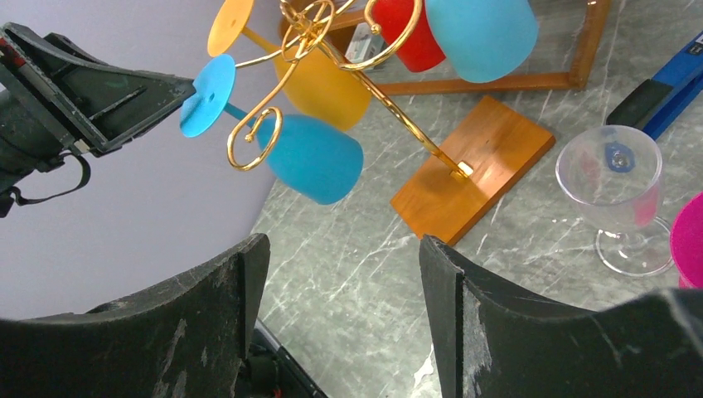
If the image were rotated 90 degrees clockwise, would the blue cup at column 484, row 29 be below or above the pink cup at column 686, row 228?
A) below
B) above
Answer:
B
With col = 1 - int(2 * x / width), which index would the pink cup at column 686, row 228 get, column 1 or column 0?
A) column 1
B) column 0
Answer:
B
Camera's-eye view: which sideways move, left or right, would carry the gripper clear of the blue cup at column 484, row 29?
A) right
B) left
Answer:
B
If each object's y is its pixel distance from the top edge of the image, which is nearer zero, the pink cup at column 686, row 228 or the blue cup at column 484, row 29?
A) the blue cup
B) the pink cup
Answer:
A
